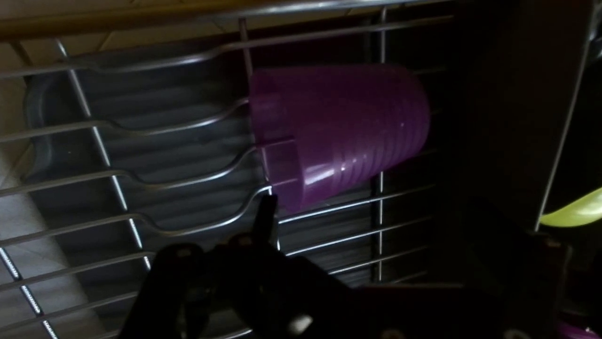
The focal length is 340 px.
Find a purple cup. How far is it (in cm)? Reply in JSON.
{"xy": [347, 123], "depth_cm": 16.1}
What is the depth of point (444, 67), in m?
0.235
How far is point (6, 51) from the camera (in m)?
0.189
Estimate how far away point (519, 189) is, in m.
0.176
